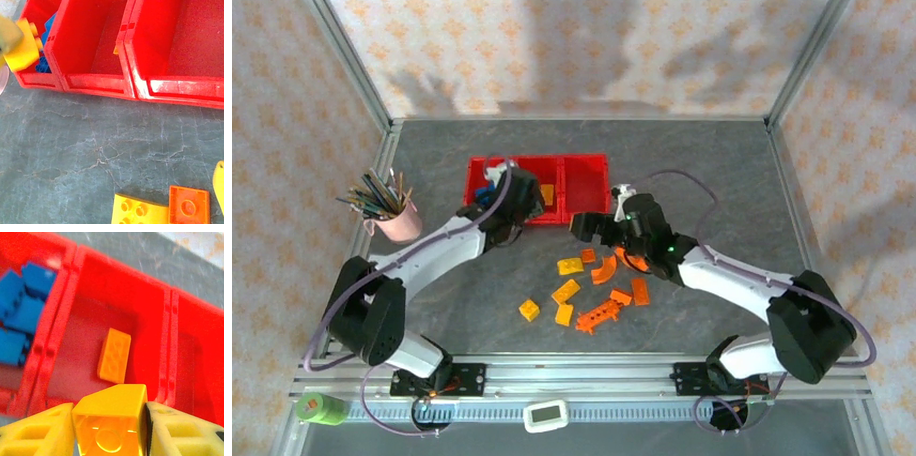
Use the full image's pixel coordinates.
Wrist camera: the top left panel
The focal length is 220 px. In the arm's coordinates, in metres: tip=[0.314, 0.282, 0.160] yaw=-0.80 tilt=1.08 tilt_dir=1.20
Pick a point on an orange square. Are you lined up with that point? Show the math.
Orange square: pixel (189, 205)
Where the gripper would land if lowered vertically: (197, 186)
Error right in the image ≈ -0.010 m
Error up in the image ≈ -0.015 m
Image right, in the arm's axes = (cos(yaw), sin(yaw)) = (cos(-0.80), sin(-0.80)) = (0.697, -0.717)
Image up, in the arm's axes = (-sin(yaw), cos(yaw)) = (0.717, 0.697)
Move = error right × image right + error up × image up = -0.010 × (0.697, -0.717) + (-0.015) × (0.717, 0.697) = (-0.018, -0.003) m
Target = tip + move = (0.314, 0.282) + (-0.018, -0.003) = (0.296, 0.279) m
Distance to move = √((-0.018)² + (-0.003)²) = 0.018 m
Lined up (within 0.02 m)? 0.018 < 0.02, so yes
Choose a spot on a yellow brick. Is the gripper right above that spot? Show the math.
Yellow brick: pixel (140, 211)
Where the gripper would land if lowered vertically: (197, 186)
Error right in the image ≈ -0.051 m
Error up in the image ≈ -0.020 m
Image right, in the arm's axes = (cos(yaw), sin(yaw)) = (cos(-0.80), sin(-0.80)) = (0.697, -0.717)
Image up, in the arm's axes = (-sin(yaw), cos(yaw)) = (0.717, 0.697)
Move = error right × image right + error up × image up = -0.051 × (0.697, -0.717) + (-0.020) × (0.717, 0.697) = (-0.050, 0.023) m
Target = tip + move = (0.314, 0.282) + (-0.050, 0.023) = (0.264, 0.305) m
Distance to move = √((-0.050)² + 0.023²) = 0.055 m
Lined up (within 0.02 m)? 0.055 ≥ 0.02, so no
